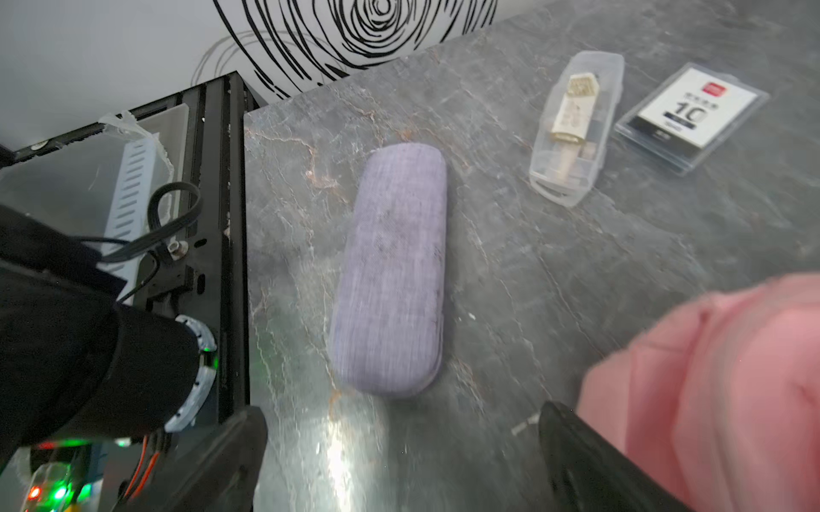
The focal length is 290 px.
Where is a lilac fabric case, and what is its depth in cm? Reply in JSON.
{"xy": [390, 271], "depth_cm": 16.5}
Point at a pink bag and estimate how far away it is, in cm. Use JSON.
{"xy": [732, 377], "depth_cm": 8.8}
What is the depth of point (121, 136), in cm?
30.6
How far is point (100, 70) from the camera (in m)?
0.304
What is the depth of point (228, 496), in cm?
7.8
